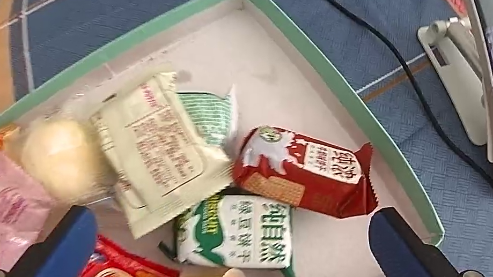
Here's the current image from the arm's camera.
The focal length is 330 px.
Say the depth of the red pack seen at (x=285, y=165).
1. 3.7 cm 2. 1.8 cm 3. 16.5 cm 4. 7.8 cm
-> 3
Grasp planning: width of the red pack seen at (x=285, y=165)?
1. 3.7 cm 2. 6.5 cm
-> 1
